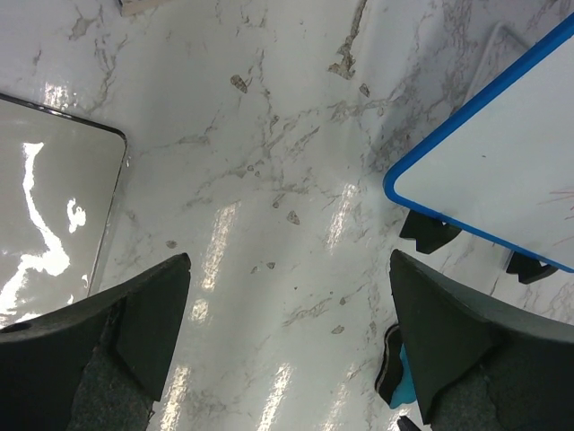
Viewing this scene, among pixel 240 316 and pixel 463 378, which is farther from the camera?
pixel 240 316

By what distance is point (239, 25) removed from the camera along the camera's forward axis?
0.176 meters

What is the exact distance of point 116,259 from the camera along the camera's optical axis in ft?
0.607

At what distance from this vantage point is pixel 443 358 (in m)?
0.095

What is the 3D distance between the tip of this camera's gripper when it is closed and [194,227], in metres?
0.074

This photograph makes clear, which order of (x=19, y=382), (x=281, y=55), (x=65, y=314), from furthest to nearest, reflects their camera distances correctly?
(x=281, y=55) > (x=65, y=314) > (x=19, y=382)

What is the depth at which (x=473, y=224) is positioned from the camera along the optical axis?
0.255 m

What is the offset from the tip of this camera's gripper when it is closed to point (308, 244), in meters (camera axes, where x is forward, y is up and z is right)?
(0.086, 0.000, 0.012)

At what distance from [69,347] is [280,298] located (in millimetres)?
175

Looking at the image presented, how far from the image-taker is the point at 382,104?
0.741 ft

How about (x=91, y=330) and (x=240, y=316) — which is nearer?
(x=91, y=330)

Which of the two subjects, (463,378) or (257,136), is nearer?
(463,378)

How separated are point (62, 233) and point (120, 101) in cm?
6.9

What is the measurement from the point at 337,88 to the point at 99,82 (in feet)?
0.415

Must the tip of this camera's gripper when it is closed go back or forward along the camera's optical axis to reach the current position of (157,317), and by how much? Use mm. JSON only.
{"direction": "back", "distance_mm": 35}

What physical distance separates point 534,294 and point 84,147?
1.454 feet

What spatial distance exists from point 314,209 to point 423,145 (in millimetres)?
77

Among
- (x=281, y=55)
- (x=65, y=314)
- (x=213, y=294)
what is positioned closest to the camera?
(x=65, y=314)

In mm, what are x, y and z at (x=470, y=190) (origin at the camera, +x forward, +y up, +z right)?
(222, 16, 113)

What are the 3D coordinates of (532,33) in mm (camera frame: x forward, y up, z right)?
(262, 138, 181)

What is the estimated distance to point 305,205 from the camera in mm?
225

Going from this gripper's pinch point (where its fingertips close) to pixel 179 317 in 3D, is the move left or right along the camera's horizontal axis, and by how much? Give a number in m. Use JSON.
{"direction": "left", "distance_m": 0.042}

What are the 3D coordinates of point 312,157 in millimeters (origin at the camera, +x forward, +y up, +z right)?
(216, 36, 13)

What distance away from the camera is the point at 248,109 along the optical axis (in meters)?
0.191

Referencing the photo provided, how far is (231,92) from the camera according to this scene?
184 millimetres

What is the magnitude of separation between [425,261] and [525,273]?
0.109 metres

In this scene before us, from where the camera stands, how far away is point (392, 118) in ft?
0.762
